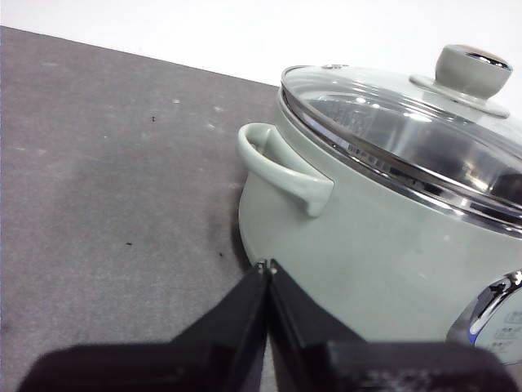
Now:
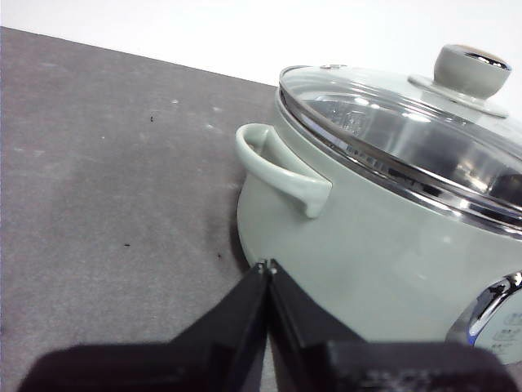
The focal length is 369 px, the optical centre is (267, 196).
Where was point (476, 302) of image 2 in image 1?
[477, 301]
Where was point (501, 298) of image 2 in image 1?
[501, 297]
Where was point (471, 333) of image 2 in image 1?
[472, 332]
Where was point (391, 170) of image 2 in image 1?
[393, 169]
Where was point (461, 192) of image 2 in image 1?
[462, 191]
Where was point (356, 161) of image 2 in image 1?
[357, 160]
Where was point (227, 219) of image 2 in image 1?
[229, 218]
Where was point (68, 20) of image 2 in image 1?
[69, 20]
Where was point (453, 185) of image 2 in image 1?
[455, 184]
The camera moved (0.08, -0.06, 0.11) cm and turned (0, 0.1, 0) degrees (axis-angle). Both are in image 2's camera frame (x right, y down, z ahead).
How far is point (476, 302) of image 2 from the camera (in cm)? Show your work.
Match in image 1: (477, 301)
Lens distortion: small
Without the rotation = (477, 301) rotated by (0, -0.1, 0) degrees = (476, 301)
Disparity in y = 301 − 302 = -1 px, too small to triangulate
Depth ≈ 20.6 cm
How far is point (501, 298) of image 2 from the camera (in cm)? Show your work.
Match in image 1: (501, 297)
Lens distortion: small
Without the rotation = (501, 297) rotated by (0, -0.1, 0) degrees = (500, 297)
Disparity in x = 500 − 501 = -1 px, too small to triangulate
Depth ≈ 20.4 cm
